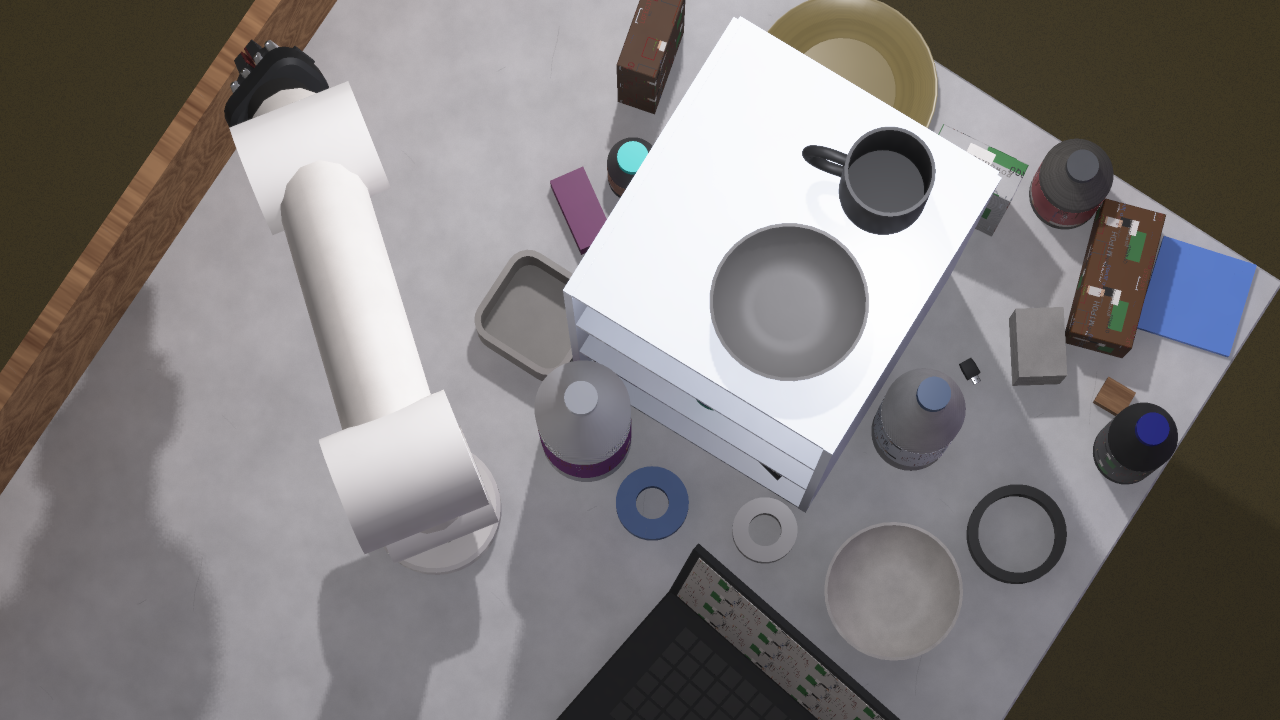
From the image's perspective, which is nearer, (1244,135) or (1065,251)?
(1065,251)

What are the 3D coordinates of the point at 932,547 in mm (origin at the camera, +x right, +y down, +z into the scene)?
(282, 181, 3553)

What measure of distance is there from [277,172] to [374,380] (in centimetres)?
21.7

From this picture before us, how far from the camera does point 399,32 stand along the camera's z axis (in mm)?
3641

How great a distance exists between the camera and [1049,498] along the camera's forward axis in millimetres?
3554

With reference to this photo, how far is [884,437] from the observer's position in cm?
346.7

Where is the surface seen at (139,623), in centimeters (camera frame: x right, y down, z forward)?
(-48.4, 25.5, 356.3)

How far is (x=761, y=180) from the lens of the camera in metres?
3.092

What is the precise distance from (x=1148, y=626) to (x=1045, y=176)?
1071 mm

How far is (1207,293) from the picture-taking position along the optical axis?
3.596 m

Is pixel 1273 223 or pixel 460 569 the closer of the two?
pixel 460 569

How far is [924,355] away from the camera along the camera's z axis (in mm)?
3597

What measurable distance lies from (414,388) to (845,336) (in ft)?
1.285

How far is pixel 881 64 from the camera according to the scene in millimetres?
3632

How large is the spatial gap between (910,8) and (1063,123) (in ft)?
0.771

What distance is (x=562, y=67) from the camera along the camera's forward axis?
3.636 metres
